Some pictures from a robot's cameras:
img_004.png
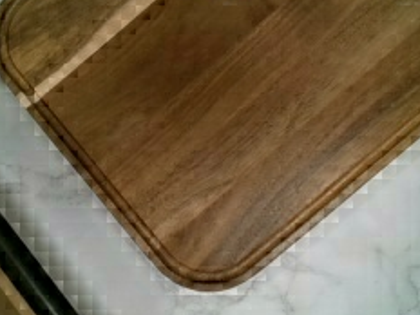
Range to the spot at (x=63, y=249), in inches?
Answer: The spot at (x=63, y=249) is at a depth of 18.5 in.
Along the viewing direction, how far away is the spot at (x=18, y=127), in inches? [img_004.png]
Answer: The distance between the lens and the spot at (x=18, y=127) is 18.9 in.
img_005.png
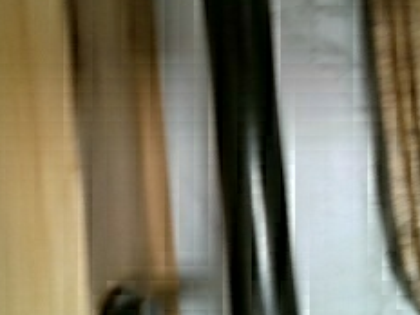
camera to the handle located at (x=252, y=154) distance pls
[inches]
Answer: The camera is separated from the handle located at (x=252, y=154) by 6.7 in.
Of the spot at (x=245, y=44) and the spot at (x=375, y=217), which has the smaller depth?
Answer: In the depth comparison of the spot at (x=245, y=44) and the spot at (x=375, y=217), the closer one is the spot at (x=245, y=44).
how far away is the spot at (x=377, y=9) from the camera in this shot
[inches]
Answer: The spot at (x=377, y=9) appears at a camera distance of 9.4 in.
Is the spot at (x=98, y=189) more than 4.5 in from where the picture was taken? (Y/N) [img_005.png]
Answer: Y.
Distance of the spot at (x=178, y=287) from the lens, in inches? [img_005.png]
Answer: Relative to the camera, the spot at (x=178, y=287) sits at a depth of 10.1 in.
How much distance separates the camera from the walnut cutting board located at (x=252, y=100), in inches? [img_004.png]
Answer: The range from the camera to the walnut cutting board located at (x=252, y=100) is 17.7 in.
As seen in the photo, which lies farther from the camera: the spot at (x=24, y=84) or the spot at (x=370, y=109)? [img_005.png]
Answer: Out of the spot at (x=24, y=84) and the spot at (x=370, y=109), the one further from the camera is the spot at (x=370, y=109).
